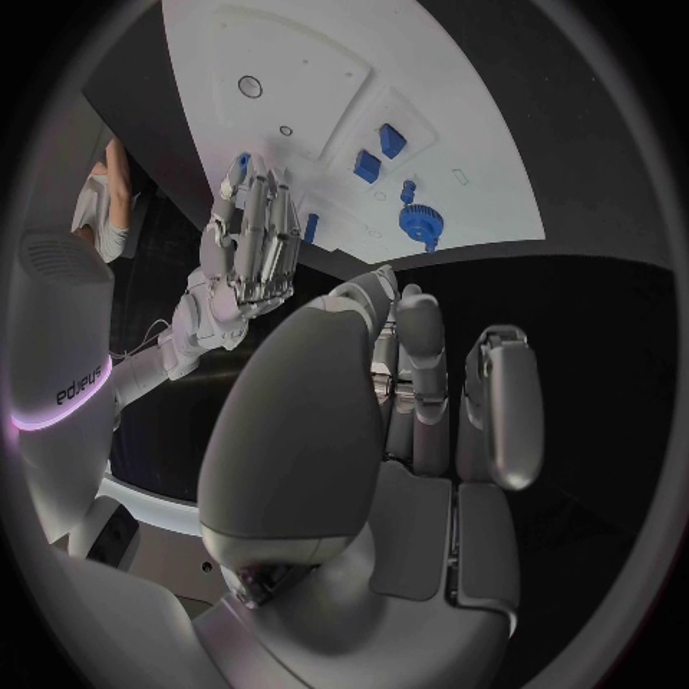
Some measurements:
Measure how far the spot at (451, 213) and the spot at (254, 330) are from each other. Give it in inches. Reply in plain English.
The straight-line distance between the spot at (451, 213) and the spot at (254, 330) is 48.4 in.
In terms of depth, which comes first from the camera: the spot at (451, 188) or the spot at (451, 213)? Reply in plain English.
Of the spot at (451, 188) and the spot at (451, 213), the shallower in depth is the spot at (451, 188).
Looking at this photo, what's the depth of the spot at (418, 155)? Give it in inches. Reply in plain English.
The distance from the camera to the spot at (418, 155) is 5.4 in.
